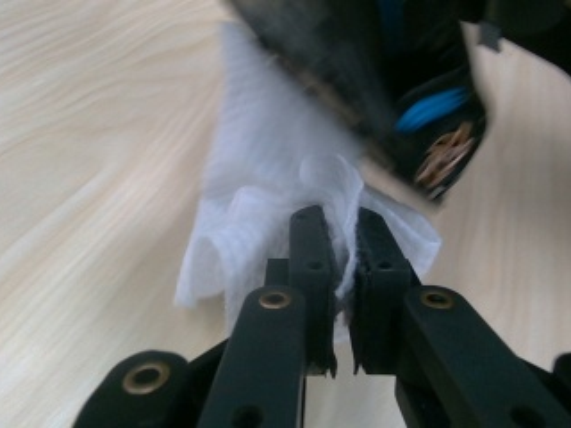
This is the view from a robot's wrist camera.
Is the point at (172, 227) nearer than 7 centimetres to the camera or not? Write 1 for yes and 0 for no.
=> 0
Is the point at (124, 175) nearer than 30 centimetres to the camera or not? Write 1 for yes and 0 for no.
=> 1
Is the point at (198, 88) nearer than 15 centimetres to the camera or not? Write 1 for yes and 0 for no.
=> 0
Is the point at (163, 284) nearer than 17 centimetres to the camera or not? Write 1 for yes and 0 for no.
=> 1
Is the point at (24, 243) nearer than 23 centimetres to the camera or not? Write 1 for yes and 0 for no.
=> 1
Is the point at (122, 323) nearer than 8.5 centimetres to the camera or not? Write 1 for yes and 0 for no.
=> 0
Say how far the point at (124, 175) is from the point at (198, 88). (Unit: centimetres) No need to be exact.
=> 6 centimetres
